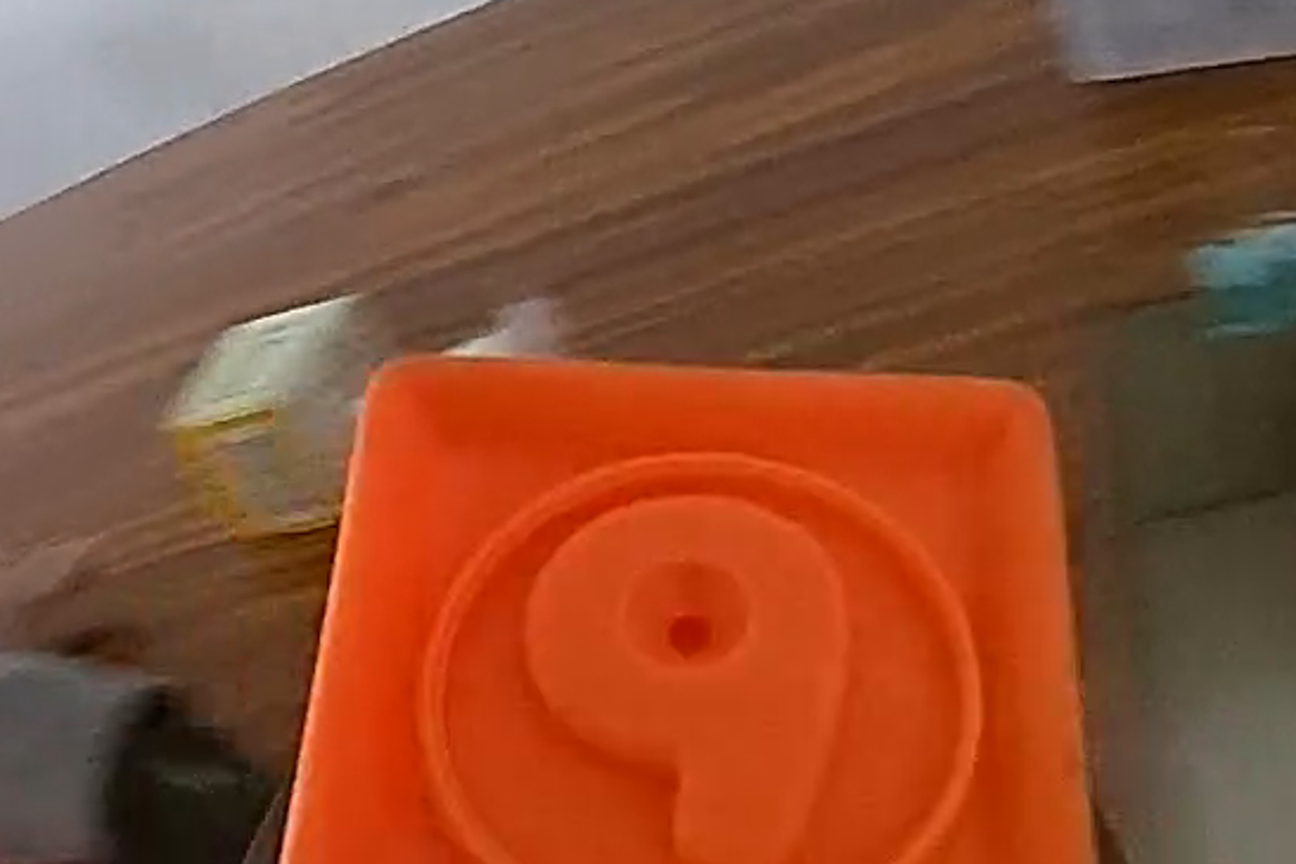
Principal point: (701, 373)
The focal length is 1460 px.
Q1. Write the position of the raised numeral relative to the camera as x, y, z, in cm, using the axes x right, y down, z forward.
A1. [0.1, 2.1, 8.5]

